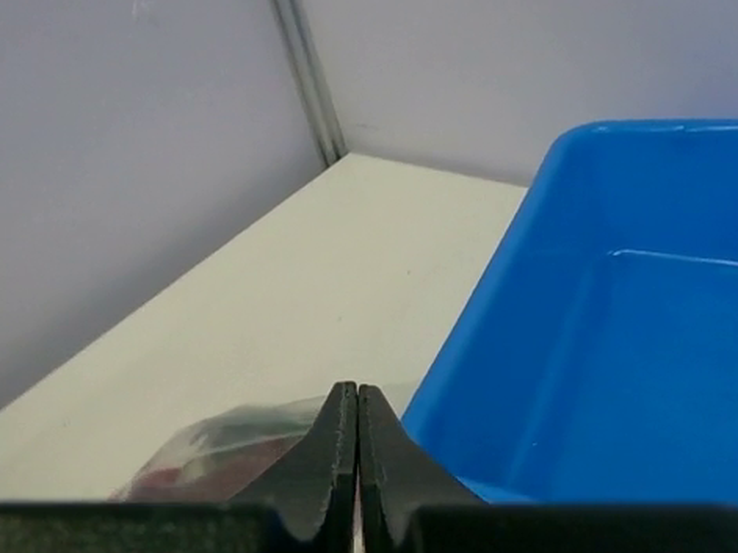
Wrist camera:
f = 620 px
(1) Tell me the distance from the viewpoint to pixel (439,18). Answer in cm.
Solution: About 67.7 cm from the camera.
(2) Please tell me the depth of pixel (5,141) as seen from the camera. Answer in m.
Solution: It's 0.627 m away.
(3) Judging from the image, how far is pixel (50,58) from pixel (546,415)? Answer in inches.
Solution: approx 23.4 in
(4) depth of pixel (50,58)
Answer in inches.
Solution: Depth: 25.1 in.
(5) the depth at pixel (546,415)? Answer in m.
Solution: It's roughly 0.464 m from the lens.
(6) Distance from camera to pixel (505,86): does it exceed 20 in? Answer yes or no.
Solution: yes
